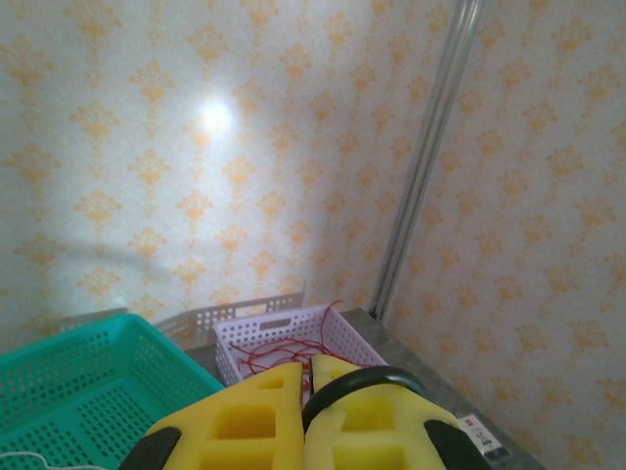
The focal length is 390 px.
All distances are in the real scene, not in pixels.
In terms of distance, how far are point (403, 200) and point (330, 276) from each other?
0.243 meters

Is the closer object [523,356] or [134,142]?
[134,142]

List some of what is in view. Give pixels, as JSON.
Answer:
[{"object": "black cable", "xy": [377, 370]}]

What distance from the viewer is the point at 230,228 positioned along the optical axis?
27.01 inches

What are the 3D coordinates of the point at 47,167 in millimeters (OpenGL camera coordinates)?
(-342, 89, -499)

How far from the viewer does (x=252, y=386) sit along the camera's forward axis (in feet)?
0.251

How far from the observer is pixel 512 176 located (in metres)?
0.701

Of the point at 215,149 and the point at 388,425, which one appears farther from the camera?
the point at 215,149

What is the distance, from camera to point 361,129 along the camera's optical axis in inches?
29.26

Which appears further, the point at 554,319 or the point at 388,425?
the point at 554,319

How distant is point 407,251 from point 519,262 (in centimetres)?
26.5

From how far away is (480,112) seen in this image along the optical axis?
2.433ft

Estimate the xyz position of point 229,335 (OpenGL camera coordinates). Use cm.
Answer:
(-14.3, -18.1, -69.9)

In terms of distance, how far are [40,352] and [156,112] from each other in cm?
36.8

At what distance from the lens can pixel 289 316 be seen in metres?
0.758

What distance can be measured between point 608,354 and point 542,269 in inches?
6.22

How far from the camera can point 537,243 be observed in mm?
674

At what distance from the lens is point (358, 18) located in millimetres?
639
